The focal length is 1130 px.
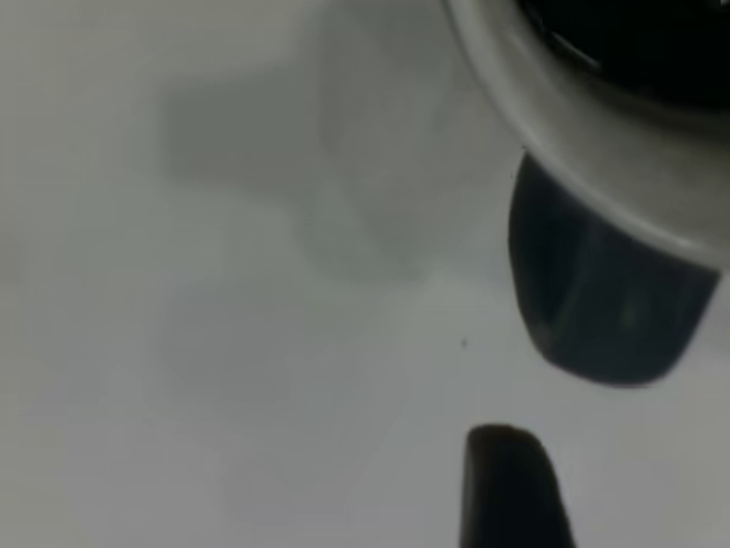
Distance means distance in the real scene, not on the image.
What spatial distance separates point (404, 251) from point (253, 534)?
0.307ft

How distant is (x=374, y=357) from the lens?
0.838 ft

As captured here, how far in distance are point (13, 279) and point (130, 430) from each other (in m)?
0.05

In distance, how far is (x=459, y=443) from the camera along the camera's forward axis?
266mm

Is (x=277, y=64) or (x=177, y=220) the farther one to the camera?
(x=177, y=220)

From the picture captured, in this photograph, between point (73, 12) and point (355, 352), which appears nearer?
point (73, 12)

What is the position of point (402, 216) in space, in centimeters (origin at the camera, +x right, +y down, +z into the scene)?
(0.8, -1.2, 23.6)

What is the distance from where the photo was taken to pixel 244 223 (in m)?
0.24

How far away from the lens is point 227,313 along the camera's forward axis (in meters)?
0.25

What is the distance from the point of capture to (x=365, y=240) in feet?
0.79

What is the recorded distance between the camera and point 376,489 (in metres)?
0.28

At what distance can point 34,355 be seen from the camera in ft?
0.87

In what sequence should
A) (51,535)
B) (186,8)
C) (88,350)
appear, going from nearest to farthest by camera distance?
(186,8) < (88,350) < (51,535)

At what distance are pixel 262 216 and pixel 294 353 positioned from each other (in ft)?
0.12

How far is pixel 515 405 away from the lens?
25.9 cm

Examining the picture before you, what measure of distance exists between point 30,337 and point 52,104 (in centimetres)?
6.1

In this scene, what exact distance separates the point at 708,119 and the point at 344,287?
82mm

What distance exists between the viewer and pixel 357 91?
0.728 ft

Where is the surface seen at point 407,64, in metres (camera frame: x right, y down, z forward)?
(0.008, -0.040, 0.218)

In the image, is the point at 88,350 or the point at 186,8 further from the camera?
the point at 88,350

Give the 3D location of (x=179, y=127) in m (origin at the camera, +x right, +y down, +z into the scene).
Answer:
(-0.038, -0.030, 0.230)

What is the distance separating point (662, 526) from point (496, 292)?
75 mm

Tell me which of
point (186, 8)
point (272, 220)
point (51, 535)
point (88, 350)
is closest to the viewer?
point (186, 8)
